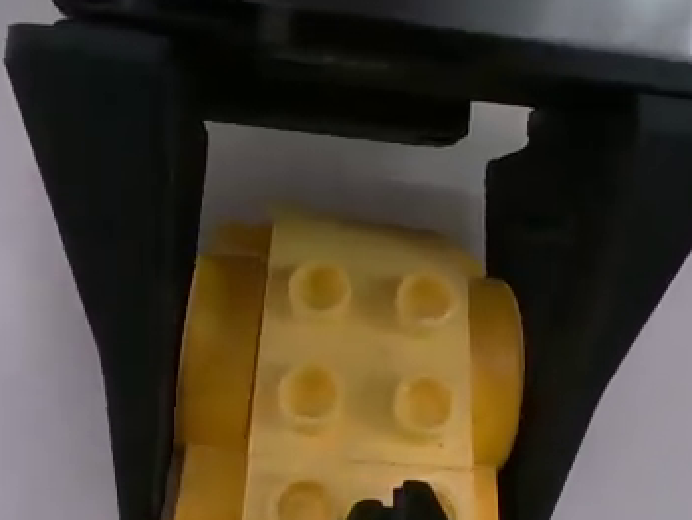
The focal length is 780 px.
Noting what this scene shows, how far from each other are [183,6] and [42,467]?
8.7cm

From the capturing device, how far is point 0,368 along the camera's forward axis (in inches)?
5.81

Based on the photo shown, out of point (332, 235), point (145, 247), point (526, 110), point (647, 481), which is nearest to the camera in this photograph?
point (145, 247)

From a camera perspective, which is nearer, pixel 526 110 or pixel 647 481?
pixel 647 481

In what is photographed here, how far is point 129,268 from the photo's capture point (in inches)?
4.19

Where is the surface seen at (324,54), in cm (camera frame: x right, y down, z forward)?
(-0.3, -2.9, 10.8)

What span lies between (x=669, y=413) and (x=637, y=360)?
13 millimetres

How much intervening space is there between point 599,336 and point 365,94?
0.061 m

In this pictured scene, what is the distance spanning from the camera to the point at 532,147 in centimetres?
14.3

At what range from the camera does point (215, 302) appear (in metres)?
0.124

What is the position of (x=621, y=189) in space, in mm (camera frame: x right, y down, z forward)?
(39, -10, 107)

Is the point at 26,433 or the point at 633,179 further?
the point at 26,433

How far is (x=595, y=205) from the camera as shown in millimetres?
111

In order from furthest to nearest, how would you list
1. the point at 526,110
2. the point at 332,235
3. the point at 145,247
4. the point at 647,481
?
the point at 526,110
the point at 647,481
the point at 332,235
the point at 145,247

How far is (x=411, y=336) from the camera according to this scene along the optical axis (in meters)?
0.119

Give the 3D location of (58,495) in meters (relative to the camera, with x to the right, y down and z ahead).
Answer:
(-0.050, 0.041, 0.137)

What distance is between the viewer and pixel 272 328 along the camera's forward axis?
0.117 meters

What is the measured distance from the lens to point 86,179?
3.97 inches

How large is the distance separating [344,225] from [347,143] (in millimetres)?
64

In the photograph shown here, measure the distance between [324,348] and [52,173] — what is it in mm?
45

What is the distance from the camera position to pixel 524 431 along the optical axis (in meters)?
0.126

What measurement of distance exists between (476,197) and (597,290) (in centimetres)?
7.8

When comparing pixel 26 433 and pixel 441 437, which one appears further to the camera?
pixel 26 433
